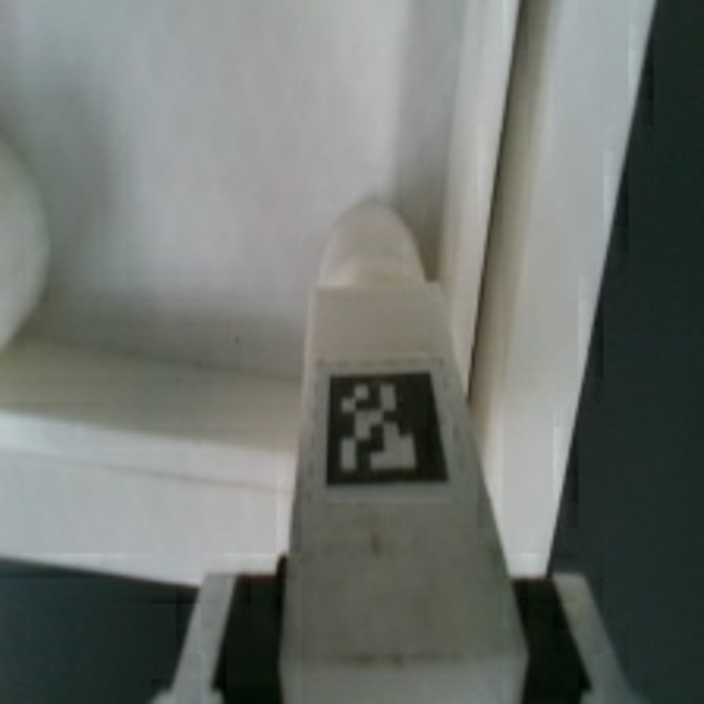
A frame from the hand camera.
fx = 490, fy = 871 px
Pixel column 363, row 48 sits 14.0 centimetres from the camera.
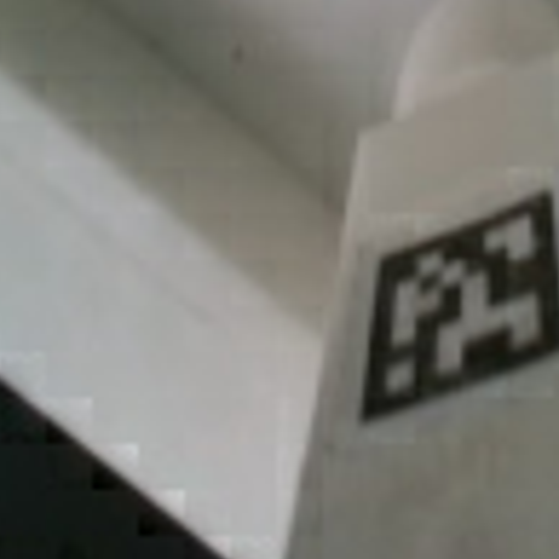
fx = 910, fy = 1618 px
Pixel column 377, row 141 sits 12.0 centimetres from the camera.
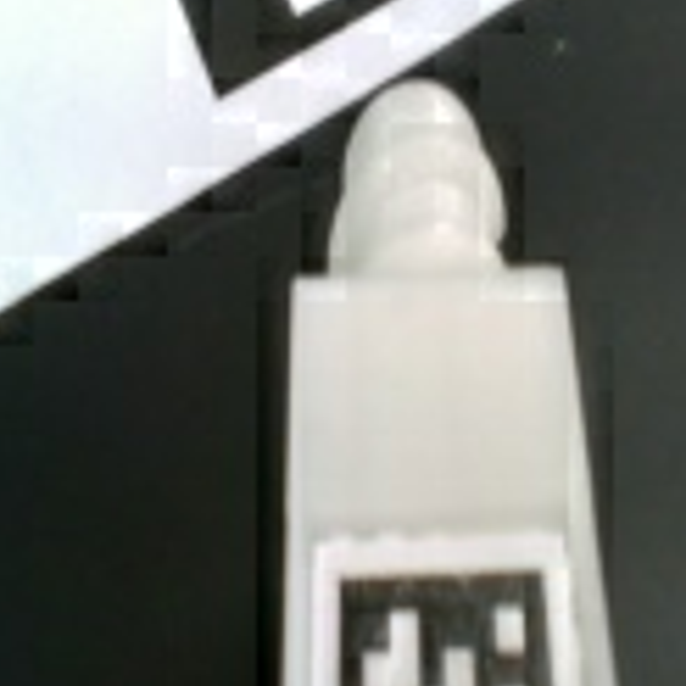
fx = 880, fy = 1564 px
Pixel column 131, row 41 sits 16.2 centimetres from the camera.
